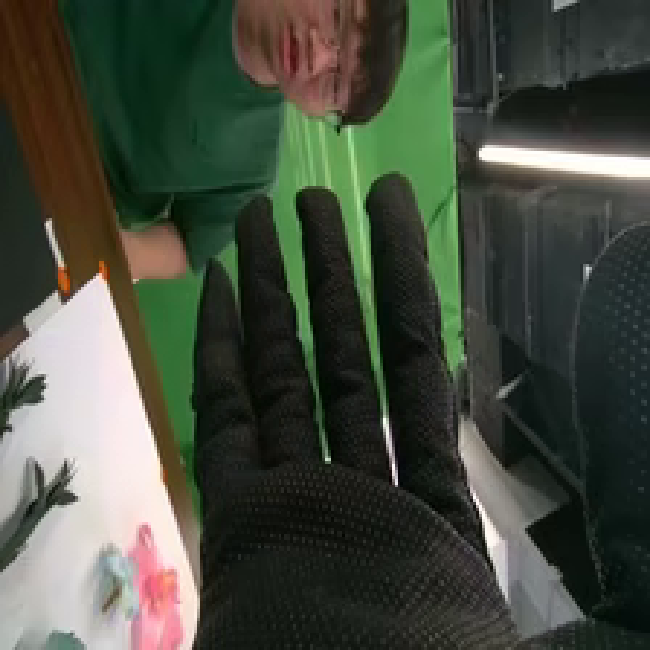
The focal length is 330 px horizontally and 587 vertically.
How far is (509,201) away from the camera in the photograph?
2485 mm

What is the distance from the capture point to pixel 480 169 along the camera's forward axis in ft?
9.330

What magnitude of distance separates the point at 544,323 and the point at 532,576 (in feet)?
4.225

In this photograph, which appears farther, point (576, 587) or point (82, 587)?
point (576, 587)

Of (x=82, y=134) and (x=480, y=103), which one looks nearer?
(x=82, y=134)

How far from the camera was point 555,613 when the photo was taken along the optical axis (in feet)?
8.420

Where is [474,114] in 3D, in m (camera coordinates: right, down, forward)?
(1.244, -0.997, 2.773)

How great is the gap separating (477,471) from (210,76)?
3.498 metres

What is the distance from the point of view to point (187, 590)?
1.361 feet

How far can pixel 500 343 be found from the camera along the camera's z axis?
300.7cm

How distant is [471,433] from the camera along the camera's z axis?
12.282ft

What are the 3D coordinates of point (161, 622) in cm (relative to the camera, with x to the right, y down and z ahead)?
(-16.3, 16.4, 31.7)

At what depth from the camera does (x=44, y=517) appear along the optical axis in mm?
225

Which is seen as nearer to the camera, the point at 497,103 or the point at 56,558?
the point at 56,558

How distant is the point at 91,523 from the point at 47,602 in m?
0.053

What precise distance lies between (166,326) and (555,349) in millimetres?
2446

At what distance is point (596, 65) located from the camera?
5.840ft
